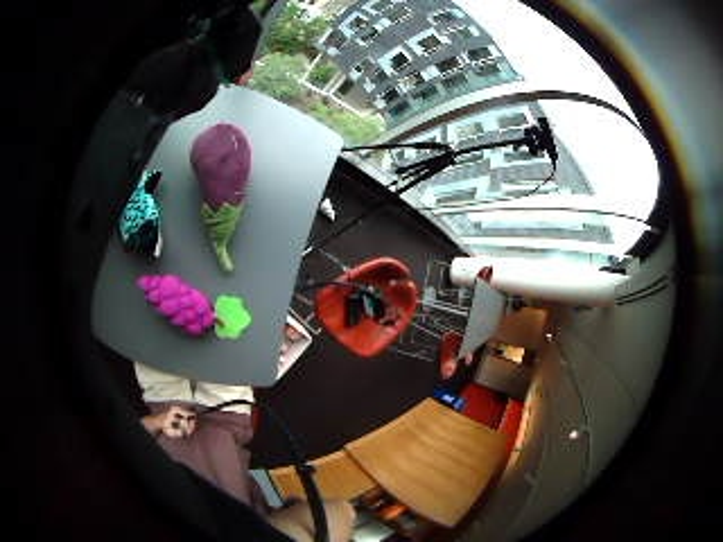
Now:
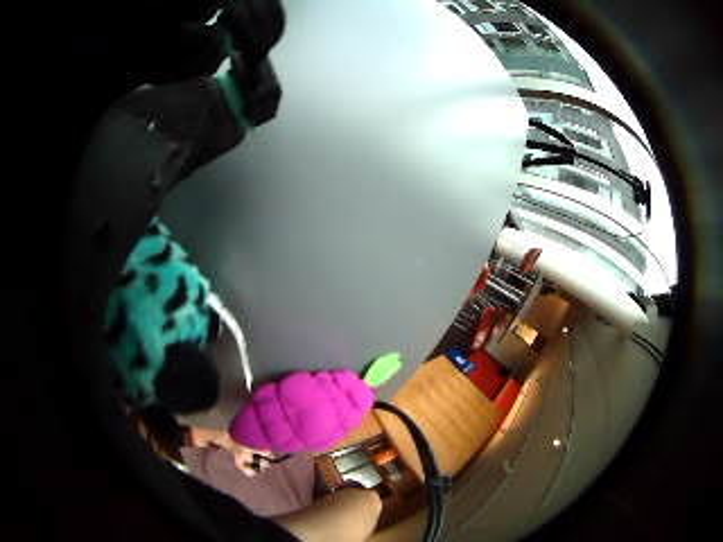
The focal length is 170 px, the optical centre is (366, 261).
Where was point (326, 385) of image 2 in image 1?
[182, 291]
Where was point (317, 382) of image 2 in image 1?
[178, 289]
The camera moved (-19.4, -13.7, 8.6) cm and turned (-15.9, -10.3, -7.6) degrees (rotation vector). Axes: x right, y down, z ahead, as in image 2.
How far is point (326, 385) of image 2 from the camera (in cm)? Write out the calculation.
Match in image 1: (182, 291)
Lens distortion: too large to triangulate
Depth by eye ≈ 11.4 cm
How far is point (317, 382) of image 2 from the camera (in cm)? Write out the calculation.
Match in image 1: (178, 289)
Lens distortion: too large to triangulate
Depth by eye ≈ 11.1 cm
